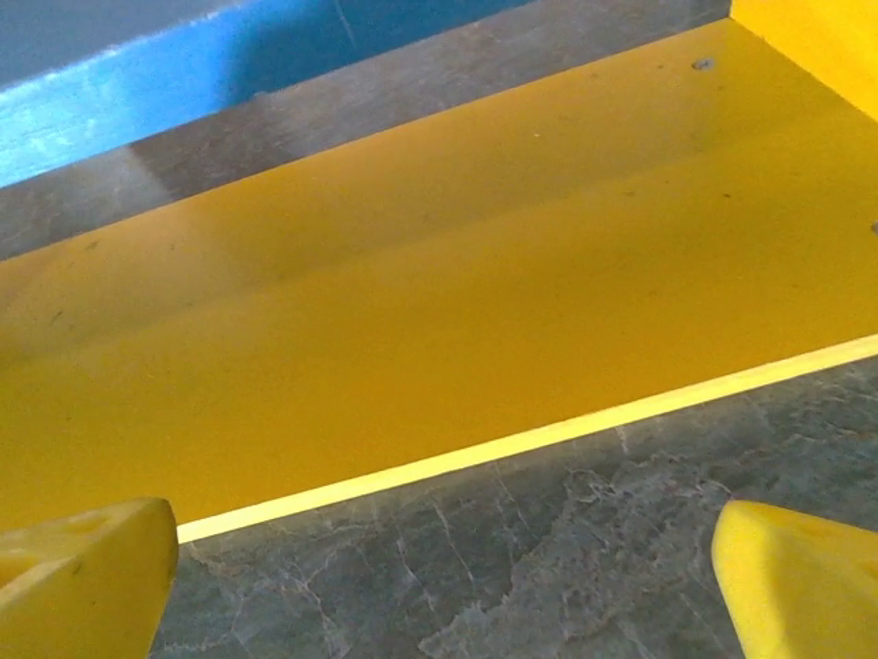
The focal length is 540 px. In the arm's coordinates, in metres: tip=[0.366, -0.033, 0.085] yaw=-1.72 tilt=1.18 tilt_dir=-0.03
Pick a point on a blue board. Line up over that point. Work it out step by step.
Blue board: at (99, 76)
Spot straight below the gripper: (516, 617)
Error right in the picture: about -0.029 m
Error up in the picture: about 0.037 m
Picture right, in the arm's axes = (cos(yaw), sin(yaw)) = (cos(-1.72), sin(-1.72)) = (-0.149, -0.989)
Picture up, in the arm's axes = (-sin(yaw), cos(yaw)) = (0.989, -0.149)
Move = error right * picture right + error up * picture up = -0.029 * (-0.149, -0.989) + 0.037 * (0.989, -0.149) = (0.041, 0.023) m
Goal = tip + move = (0.366, -0.033) + (0.041, 0.023) = (0.407, -0.010) m
Length of the move = sqrt(0.041^2 + 0.023^2) = 0.047 m
Lined up before moving (within 0.02 m)? 0.047 >= 0.02, so no
